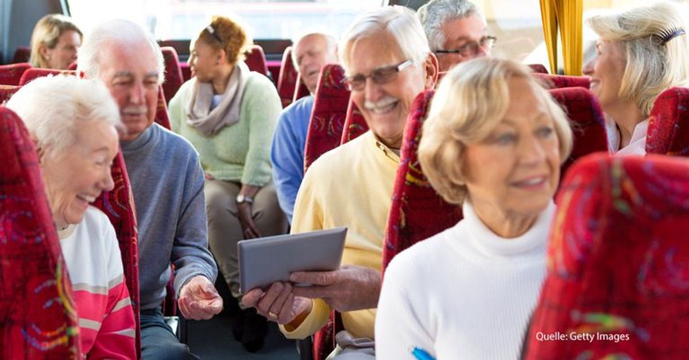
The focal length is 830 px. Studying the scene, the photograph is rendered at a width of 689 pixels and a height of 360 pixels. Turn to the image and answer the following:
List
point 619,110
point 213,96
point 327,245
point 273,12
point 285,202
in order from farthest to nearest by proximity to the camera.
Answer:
point 273,12, point 213,96, point 285,202, point 619,110, point 327,245

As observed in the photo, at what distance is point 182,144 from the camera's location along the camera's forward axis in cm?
222

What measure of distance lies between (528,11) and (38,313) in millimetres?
4159

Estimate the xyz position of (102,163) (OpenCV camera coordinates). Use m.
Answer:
(-0.44, -0.03, 1.51)

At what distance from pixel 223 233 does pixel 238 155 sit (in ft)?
1.35

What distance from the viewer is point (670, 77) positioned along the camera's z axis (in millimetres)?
2254

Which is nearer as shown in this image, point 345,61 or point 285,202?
point 345,61

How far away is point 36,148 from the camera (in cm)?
144

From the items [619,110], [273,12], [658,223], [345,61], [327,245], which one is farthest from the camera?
[273,12]

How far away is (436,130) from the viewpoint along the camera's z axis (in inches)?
49.9

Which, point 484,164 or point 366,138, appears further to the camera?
point 366,138

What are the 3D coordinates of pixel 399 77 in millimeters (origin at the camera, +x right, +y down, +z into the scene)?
(129, -239, 1926)

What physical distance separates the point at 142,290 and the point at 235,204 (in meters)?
1.73

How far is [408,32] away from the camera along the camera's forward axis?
6.34 ft

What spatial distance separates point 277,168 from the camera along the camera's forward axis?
338cm

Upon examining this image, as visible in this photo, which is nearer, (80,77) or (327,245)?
(327,245)

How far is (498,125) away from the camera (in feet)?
3.83

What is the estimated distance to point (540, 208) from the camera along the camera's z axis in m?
1.17

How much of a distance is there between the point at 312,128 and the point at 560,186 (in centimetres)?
140

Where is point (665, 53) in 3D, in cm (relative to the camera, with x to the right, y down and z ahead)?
(87, -34, 225)

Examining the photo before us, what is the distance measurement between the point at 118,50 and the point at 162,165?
1.03 feet

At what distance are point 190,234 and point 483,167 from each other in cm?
117

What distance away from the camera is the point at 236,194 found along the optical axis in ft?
12.8
